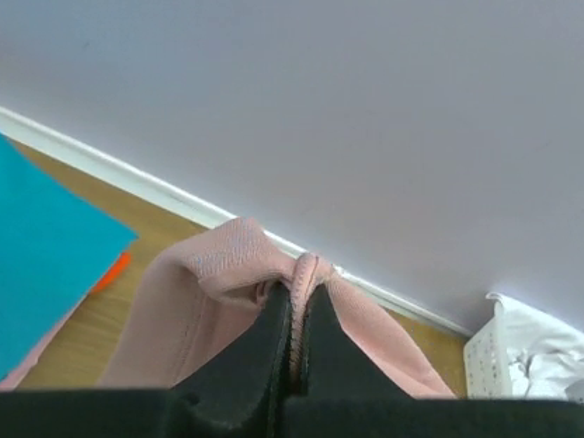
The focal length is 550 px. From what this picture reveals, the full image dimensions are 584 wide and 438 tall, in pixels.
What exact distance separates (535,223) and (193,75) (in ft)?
1.439

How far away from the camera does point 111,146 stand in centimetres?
64.3

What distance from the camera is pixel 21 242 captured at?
476mm

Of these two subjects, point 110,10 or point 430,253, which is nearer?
point 110,10

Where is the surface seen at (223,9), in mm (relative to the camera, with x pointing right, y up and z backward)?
(-59, 184, -488)

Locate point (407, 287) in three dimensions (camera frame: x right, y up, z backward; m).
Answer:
(0.172, -0.101, -0.804)

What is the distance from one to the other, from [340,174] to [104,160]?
0.273m

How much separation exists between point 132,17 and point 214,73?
87mm

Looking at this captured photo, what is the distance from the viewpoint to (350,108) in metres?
0.557

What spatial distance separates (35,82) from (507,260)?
60.7 centimetres

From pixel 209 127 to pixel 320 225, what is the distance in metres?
0.199

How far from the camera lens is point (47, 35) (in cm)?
53.3

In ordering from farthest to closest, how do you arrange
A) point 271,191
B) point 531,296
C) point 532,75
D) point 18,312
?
point 531,296, point 271,191, point 532,75, point 18,312

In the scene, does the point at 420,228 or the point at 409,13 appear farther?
the point at 420,228

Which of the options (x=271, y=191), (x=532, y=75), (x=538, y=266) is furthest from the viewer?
(x=538, y=266)

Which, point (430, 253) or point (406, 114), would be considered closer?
point (406, 114)

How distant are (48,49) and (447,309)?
638 millimetres

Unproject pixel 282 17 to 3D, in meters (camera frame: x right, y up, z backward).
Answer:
(-0.008, 0.177, -0.487)

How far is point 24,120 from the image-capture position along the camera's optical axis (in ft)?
2.030

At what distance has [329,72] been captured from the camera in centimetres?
52.6

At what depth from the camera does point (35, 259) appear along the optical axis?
0.473 metres

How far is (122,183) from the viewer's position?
650 mm

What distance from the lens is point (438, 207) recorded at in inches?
25.90
